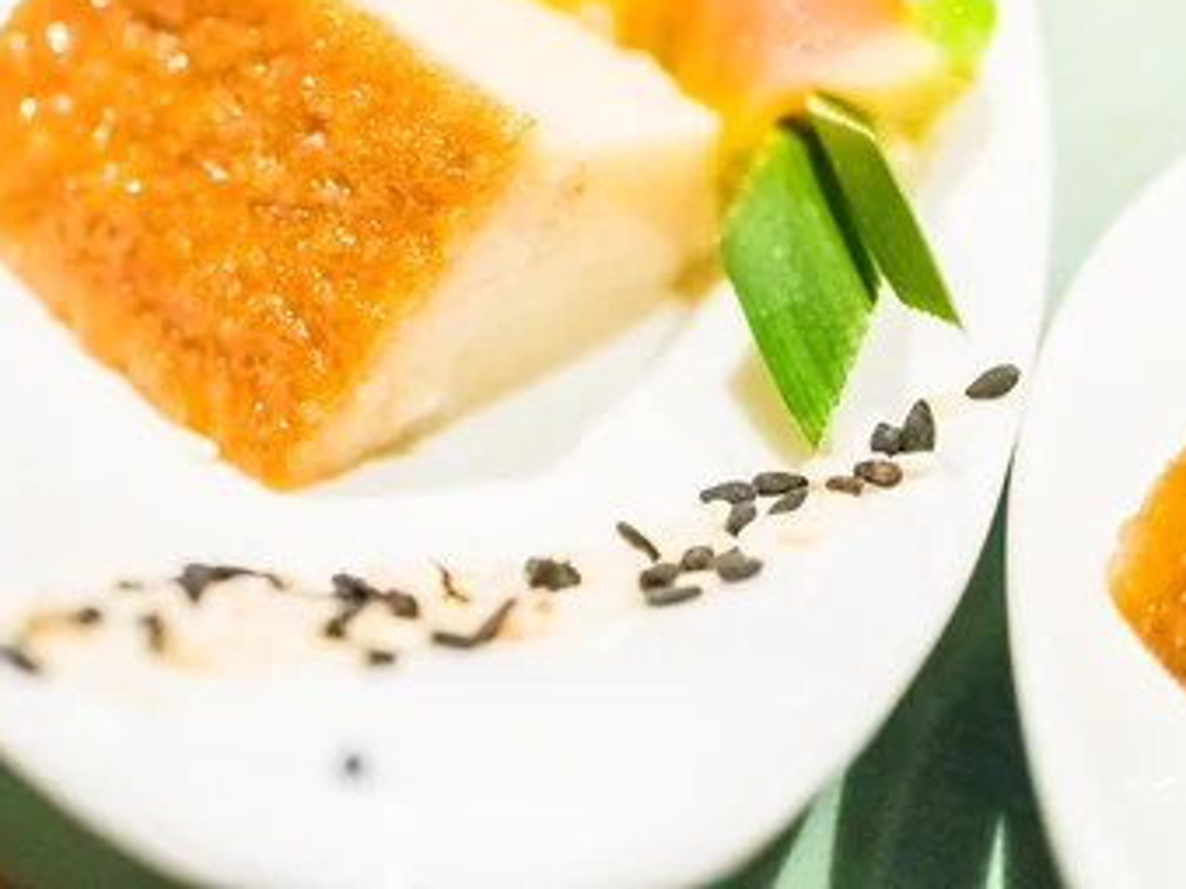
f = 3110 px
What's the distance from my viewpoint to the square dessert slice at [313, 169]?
216 mm
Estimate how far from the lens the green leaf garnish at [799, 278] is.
211 mm
